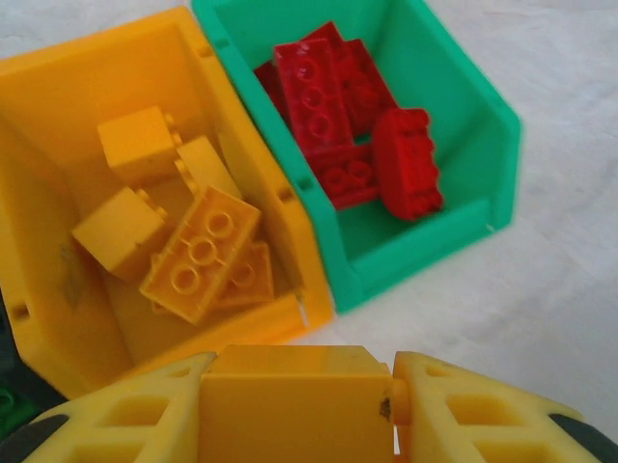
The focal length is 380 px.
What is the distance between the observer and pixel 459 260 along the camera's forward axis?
0.25 metres

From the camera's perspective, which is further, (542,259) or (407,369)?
(542,259)

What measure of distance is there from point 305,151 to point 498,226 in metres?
0.12

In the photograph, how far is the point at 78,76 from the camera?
0.20 metres

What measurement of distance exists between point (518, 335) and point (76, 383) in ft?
0.79

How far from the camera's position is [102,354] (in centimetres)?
17.9

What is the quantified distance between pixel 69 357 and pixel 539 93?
35.2 cm

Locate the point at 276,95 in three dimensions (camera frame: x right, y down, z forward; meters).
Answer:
(-0.016, -0.084, 0.231)

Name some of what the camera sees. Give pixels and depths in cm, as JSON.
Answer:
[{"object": "orange bin", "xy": [33, 241], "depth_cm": 16.6}, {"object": "orange lego", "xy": [291, 416], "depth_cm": 7.6}]

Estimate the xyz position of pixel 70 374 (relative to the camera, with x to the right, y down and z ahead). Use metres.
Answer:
(-0.093, 0.057, 0.150)

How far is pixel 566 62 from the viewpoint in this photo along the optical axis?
1.005 feet

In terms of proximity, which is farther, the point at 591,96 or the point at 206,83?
the point at 591,96

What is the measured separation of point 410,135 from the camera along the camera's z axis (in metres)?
0.22

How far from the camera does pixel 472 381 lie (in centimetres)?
7.4

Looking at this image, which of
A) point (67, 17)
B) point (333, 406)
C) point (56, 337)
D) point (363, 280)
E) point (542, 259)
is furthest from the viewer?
point (67, 17)

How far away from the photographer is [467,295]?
0.24m

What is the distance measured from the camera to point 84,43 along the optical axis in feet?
0.62

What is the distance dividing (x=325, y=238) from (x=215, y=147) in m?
0.12
